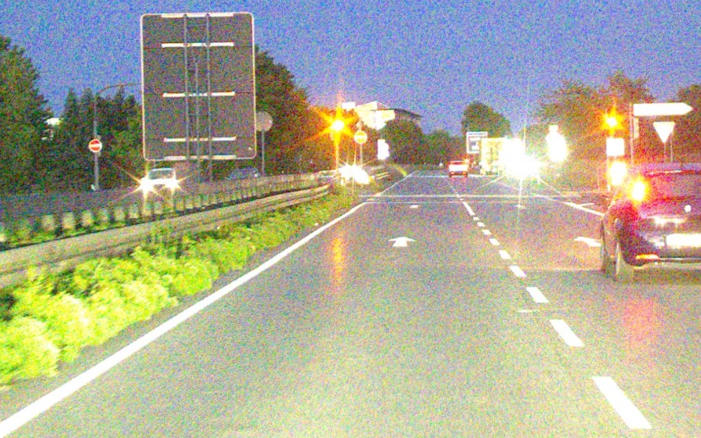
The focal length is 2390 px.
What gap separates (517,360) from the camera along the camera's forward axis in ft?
60.7

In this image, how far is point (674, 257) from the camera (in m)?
28.4

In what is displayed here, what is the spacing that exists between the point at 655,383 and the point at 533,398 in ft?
4.48

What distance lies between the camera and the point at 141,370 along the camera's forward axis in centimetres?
1750

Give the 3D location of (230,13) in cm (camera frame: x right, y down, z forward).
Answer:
(-270, -460, 5388)

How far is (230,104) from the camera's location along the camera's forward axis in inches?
2124

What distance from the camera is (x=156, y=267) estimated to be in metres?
24.8

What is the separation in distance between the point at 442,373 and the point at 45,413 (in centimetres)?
387

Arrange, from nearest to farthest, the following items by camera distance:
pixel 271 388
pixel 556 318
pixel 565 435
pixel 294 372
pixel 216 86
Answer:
pixel 565 435, pixel 271 388, pixel 294 372, pixel 556 318, pixel 216 86

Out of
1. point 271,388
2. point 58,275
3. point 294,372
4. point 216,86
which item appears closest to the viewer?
point 271,388

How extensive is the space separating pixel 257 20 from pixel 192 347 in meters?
34.7

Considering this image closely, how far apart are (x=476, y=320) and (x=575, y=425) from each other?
29.3 feet

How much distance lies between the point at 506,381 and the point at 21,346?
3.35m

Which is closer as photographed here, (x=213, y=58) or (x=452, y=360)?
(x=452, y=360)

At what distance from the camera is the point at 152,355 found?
1889 cm

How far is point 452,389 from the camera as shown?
16.2 meters

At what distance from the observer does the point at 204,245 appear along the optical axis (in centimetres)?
3021

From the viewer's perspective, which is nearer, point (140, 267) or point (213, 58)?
point (140, 267)

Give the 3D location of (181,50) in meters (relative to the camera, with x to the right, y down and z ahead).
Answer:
(-3.80, -3.77, 53.89)

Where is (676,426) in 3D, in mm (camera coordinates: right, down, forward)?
(1910, 1209, 13980)

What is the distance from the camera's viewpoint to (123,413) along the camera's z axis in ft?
48.0

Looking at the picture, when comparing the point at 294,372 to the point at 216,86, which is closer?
the point at 294,372

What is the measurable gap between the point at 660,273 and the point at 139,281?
27.3ft
